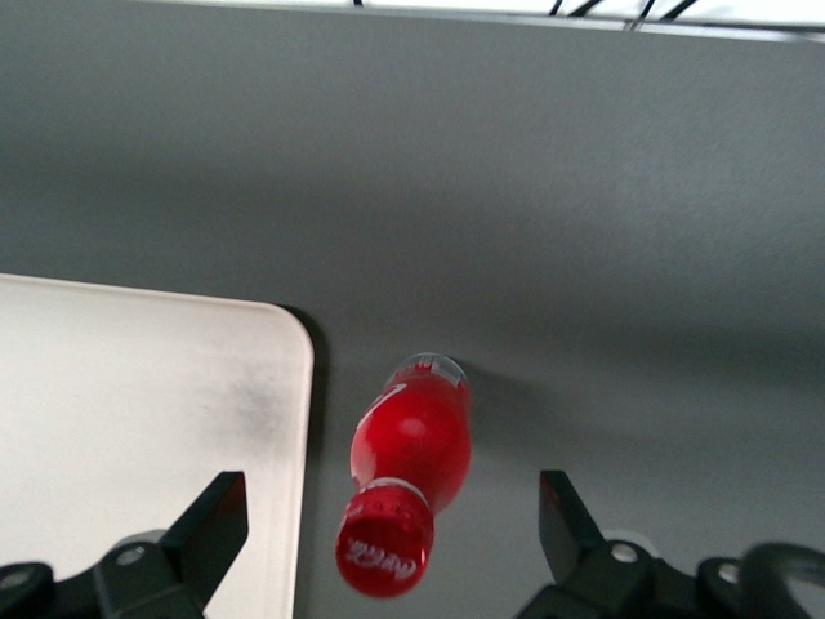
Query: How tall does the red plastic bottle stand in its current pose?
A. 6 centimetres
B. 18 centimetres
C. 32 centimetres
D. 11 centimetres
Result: B.
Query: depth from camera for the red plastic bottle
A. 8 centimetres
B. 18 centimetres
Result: B.
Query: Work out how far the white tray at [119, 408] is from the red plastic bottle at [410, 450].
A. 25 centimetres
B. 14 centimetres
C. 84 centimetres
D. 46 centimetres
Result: A.
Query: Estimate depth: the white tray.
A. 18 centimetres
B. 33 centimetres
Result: B.
